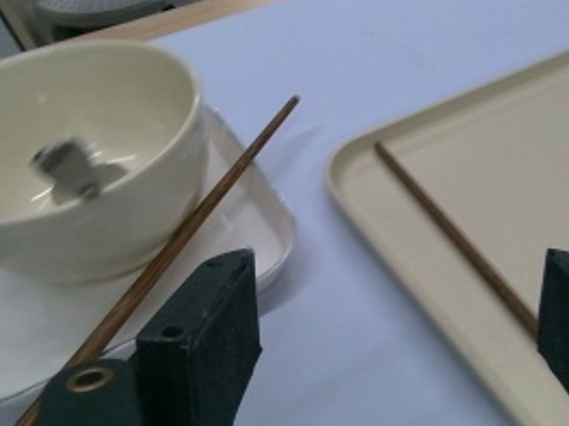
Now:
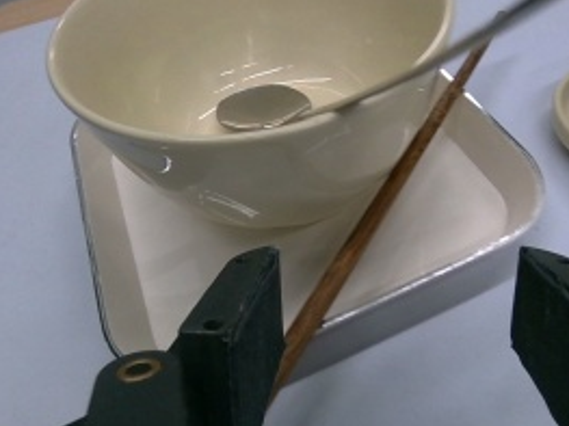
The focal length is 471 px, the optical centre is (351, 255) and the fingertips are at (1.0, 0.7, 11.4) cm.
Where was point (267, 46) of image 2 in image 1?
[82, 138]
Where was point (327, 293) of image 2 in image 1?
[107, 328]
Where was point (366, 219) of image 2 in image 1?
[149, 270]
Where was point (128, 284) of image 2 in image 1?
out of view
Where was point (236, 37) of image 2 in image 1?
[55, 135]
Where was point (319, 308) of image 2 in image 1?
[99, 341]
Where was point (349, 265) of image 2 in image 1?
[128, 306]
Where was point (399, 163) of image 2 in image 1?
[183, 224]
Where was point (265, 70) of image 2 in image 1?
[88, 155]
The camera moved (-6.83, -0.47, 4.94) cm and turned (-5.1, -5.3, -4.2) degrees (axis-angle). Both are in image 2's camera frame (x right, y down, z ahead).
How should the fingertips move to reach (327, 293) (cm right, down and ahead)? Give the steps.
Match in image 1: (107, 328)
Lens distortion: small
Without the rotation = (107, 328) rotated by (5.1, 5.3, 4.2) degrees = (159, 268)
Shift in x = 159 − 327 = -168 px
Pixels from centre = 159 − 351 = -192 px
Depth = (focal length × move right − pixels from centre × move ahead) ÷ shift = (471 × (-6.83) − (-192) × 4.94) ÷ (-168) = (-3216.93 − (-948.48)) ÷ (-168) = -2268.45 ÷ (-168) = 13.5 cm
Right of the camera = (x − centre x) × depth ÷ focal length = (327 − 351) × 13.5 ÷ 471 = -0.7 cm
Down from the camera = (y − centre y) × depth ÷ focal length = (293 − 255) × 13.5 ÷ 471 = 1.1 cm
Offset = (right, down, depth) − fingertips = (-0.7, 1.1, 13.5) − (1.0, 0.7, 11.4) = (-1.7, 0.4, 2.1) cm
Would closing now pinch that exact spot? no
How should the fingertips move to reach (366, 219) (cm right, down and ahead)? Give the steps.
Match in image 1: (149, 270)
Lens distortion: small
Without the rotation = (149, 270) rotated by (5.1, 5.3, 4.2) degrees = (199, 215)
Shift in x = 199 − 366 = -167 px
Pixels from centre = 199 − 351 = -152 px
Depth = (focal length × move right − pixels from centre × move ahead) ÷ shift = (471 × (-6.83) − (-152) × 4.94) ÷ (-167) = (-3216.93 − (-750.88)) ÷ (-167) = -2466.05 ÷ (-167) = 14.8 cm
Right of the camera = (x − centre x) × depth ÷ focal length = (366 − 351) × 14.8 ÷ 471 = 0.5 cm
Down from the camera = (y − centre y) × depth ÷ focal length = (219 − 255) × 14.8 ÷ 471 = -1.1 cm
Offset = (right, down, depth) − fingertips = (0.5, -1.1, 14.8) − (1.0, 0.7, 11.4) = (-0.5, -1.8, 3.4) cm
Would closing now pinch that exact spot? no
